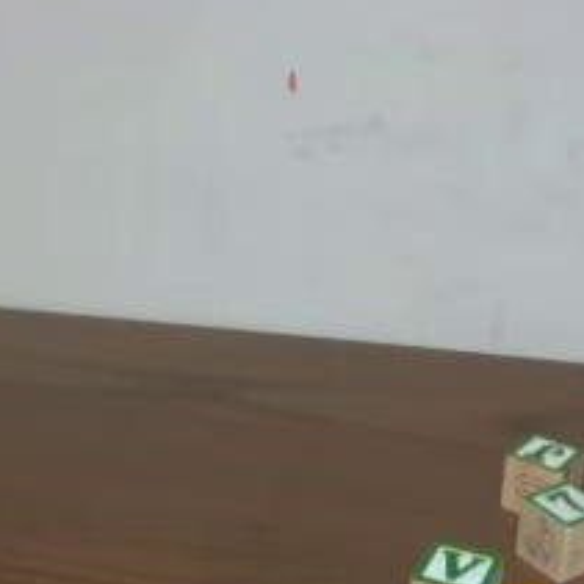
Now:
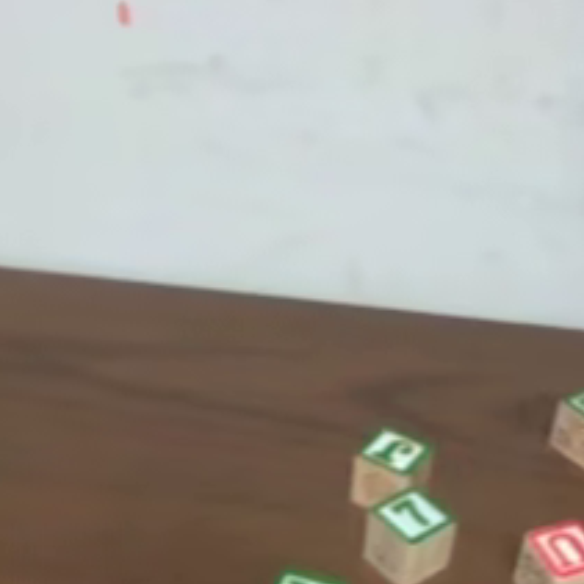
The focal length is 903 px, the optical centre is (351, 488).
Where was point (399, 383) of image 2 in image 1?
[546, 416]
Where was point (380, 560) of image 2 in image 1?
[534, 552]
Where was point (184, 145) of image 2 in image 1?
[340, 202]
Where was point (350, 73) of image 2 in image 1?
[498, 127]
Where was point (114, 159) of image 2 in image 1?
[275, 217]
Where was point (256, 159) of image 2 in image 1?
[406, 213]
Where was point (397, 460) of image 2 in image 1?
[549, 460]
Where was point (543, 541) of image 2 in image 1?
out of view
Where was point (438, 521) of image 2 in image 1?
out of view
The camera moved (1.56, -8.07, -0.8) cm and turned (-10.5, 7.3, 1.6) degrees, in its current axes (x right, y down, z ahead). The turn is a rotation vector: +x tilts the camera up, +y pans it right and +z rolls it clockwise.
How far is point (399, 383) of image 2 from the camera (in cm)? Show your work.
In image 1: (546, 416)
Lens distortion: small
Corrected for the turn = (546, 416) rotated by (10.5, -7.3, -1.6) degrees = (428, 244)
Parallax in y = 244 − 383 = -139 px
Pixels from centre = 244 − 488 = -244 px
Depth = (focal length × move down − pixels from centre × move ahead) ÷ parallax = (903 × (-8.07) − (-244) × (-0.8)) ÷ (-139) = (-7287.21 − 195.2) ÷ (-139) = -7482.41 ÷ (-139) = 53.8 cm
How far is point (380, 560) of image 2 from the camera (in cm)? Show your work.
In image 1: (534, 552)
Lens distortion: small
Corrected for the turn = (534, 552) rotated by (10.5, -7.3, -1.6) degrees = (416, 383)
Parallax in y = 383 − 560 = -177 px
Pixels from centre = 383 − 488 = -105 px
Depth = (focal length × move down − pixels from centre × move ahead) ÷ parallax = (903 × (-8.07) − (-105) × (-0.8)) ÷ (-177) = (-7287.21 − 84) ÷ (-177) = -7371.21 ÷ (-177) = 41.6 cm
